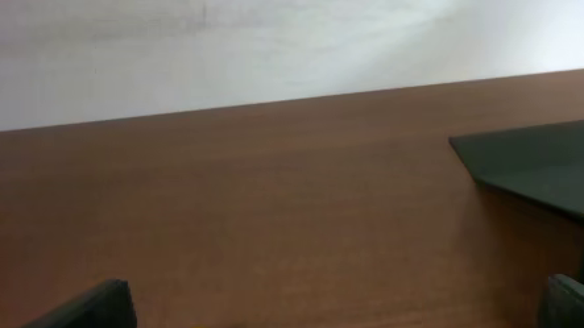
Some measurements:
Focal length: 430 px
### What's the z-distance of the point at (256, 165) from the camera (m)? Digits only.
0.489

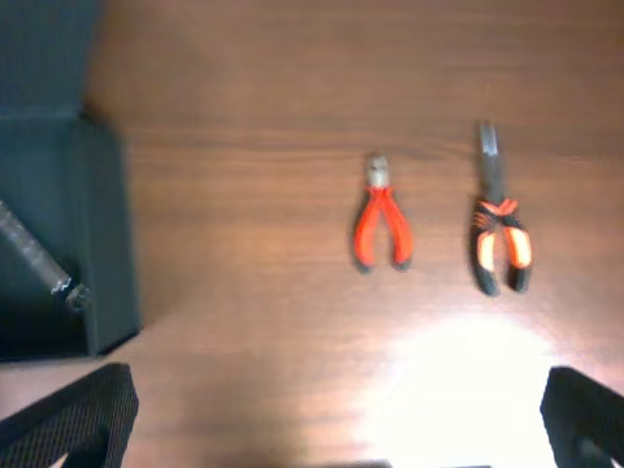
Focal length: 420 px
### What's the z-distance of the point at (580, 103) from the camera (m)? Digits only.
0.408

